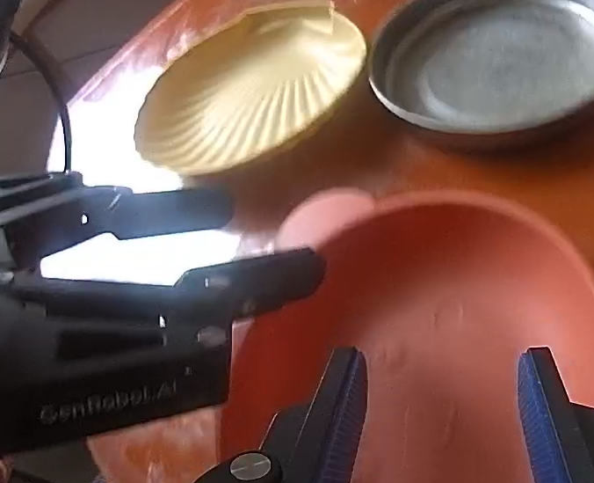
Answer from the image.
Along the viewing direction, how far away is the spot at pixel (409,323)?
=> Close to 0.199 m.
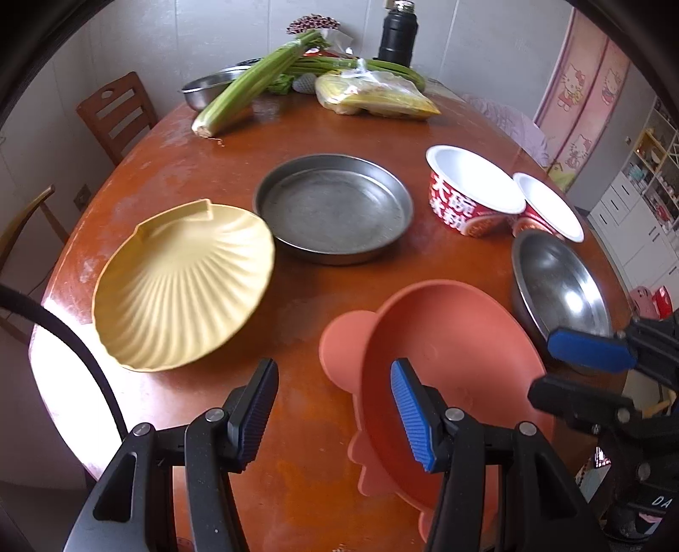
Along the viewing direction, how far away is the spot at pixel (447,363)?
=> Close to 0.158 m.
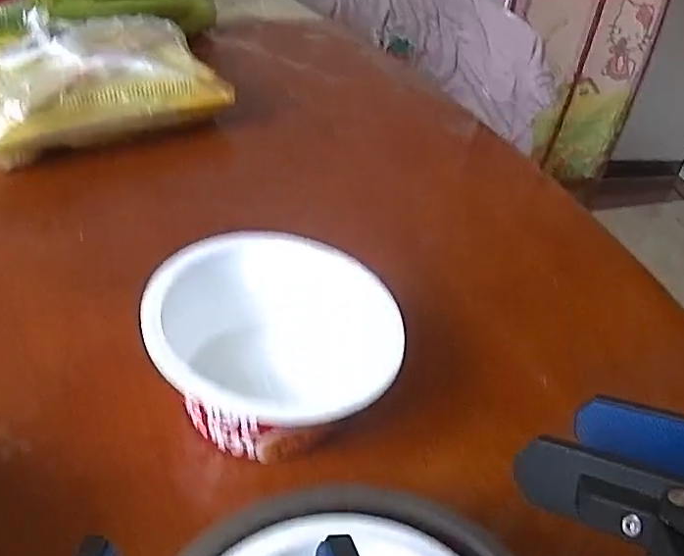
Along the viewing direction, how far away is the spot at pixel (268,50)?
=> Close to 0.660 m.
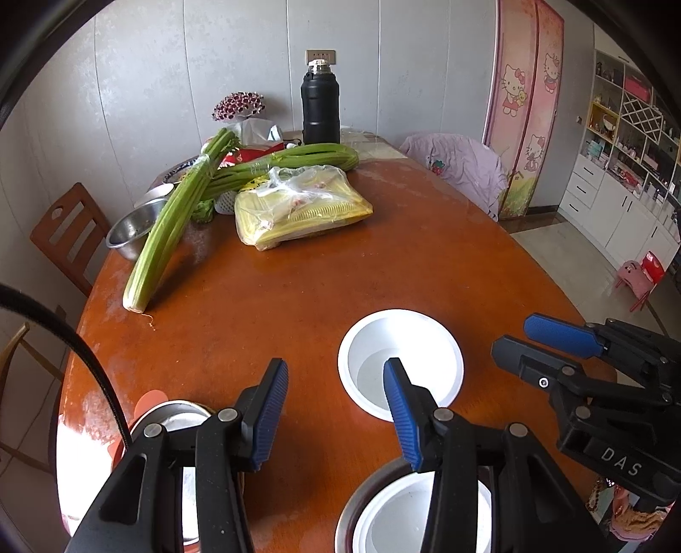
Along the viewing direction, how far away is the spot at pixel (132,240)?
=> Close to 0.340 m.
